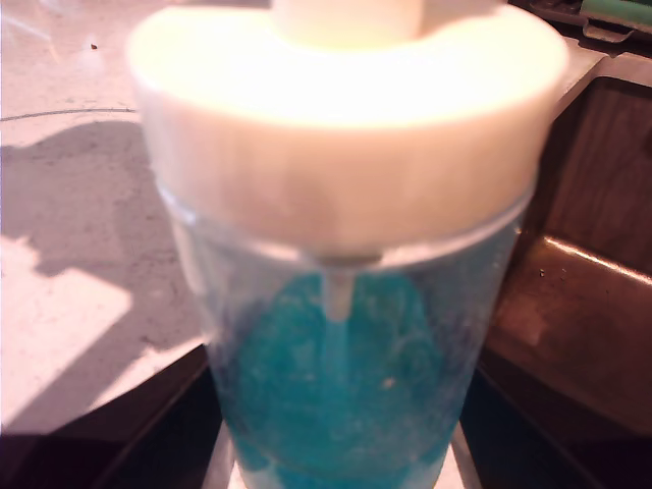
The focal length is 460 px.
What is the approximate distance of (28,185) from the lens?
0.784 feet

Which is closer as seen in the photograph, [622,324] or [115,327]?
[115,327]

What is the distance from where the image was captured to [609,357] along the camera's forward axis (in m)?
0.443

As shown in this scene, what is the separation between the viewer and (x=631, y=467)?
0.062 m

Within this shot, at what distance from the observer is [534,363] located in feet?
1.475

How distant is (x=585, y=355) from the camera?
449mm

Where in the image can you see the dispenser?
(346, 133)

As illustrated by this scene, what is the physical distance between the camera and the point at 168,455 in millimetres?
91

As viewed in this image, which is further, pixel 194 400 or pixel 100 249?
pixel 100 249

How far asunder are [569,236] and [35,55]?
1.840 feet

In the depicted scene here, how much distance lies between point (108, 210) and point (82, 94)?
15.3cm

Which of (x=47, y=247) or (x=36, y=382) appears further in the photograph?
(x=47, y=247)

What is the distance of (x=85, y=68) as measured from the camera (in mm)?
364

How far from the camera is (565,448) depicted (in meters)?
0.076

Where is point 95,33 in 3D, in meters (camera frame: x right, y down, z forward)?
(-0.220, -0.197, 0.432)

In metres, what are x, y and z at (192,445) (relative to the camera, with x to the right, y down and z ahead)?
(-0.030, 0.044, 0.101)

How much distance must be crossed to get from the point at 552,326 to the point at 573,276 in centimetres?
7.6

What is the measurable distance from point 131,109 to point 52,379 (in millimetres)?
213
